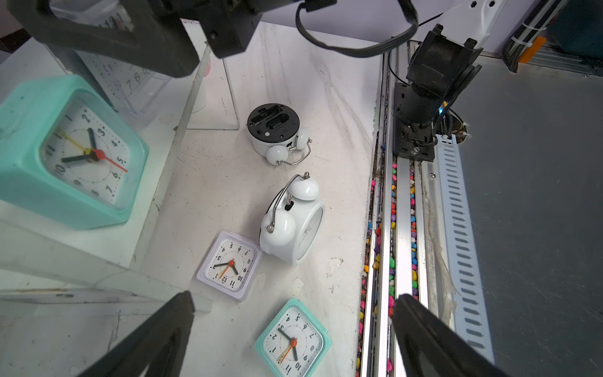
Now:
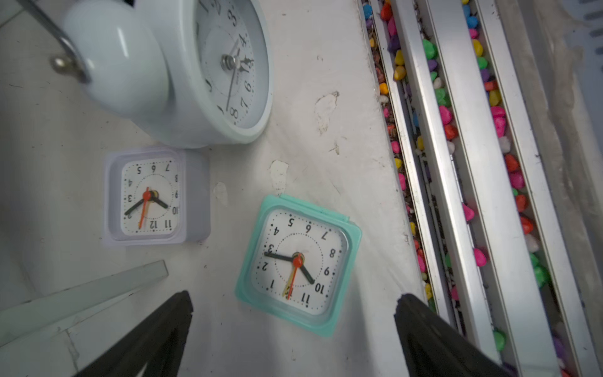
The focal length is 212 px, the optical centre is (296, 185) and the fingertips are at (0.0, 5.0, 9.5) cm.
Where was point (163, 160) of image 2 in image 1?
[246, 248]
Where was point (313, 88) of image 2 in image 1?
[331, 251]
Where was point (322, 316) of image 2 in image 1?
out of view
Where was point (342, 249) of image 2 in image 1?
[318, 349]
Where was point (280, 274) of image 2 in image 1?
[280, 346]
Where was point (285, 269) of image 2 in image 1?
[284, 344]
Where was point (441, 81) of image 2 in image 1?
[393, 282]
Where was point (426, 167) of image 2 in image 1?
[375, 326]
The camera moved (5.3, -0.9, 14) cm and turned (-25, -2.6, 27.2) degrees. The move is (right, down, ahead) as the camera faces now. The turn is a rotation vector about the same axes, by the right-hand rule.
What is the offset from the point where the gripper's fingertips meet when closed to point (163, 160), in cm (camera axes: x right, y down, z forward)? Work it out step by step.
Match in image 1: (246, 248)
Lens distortion: small
With the camera's turn undone = (246, 248) rotated by (25, 2.6, -27.2) degrees = (269, 169)
Shift in x = 269 − 163 = 106 px
Pixels from centre = 269 − 296 = -27 px
Depth = (focal length × move right − pixels from centre × move ahead) / shift = (212 × 5.3 − (-27) × 14) / 106 = (1123.6 − (-378)) / 106 = 1501.6 / 106 = 14.2 cm
Right of the camera = (x − centre x) × depth / focal length = (163 − 296) × 14.2 / 212 = -8.9 cm
Down from the camera = (y − centre y) × depth / focal length = (160 − 185) × 14.2 / 212 = -1.7 cm
Offset = (right, down, depth) − fingertips = (-8.9, -1.7, 14.2) − (0.0, 5.0, 9.5) = (-8.9, -6.7, 4.7) cm
Is that point where the fingertips would close? no
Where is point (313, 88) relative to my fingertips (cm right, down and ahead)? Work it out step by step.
Match in image 1: (331, 251)
Lens distortion: small, but non-square pixels can throw off triangulation
Estimated depth ≈ 15.8 cm
Right of the camera ≈ 1.2 cm
Down from the camera ≈ -6.8 cm
Offset = (right, down, depth) − fingertips = (1.2, -6.8, 15.8) − (0.0, 5.0, 9.5) = (1.2, -11.8, 6.3) cm
Is that point where the fingertips would close? no
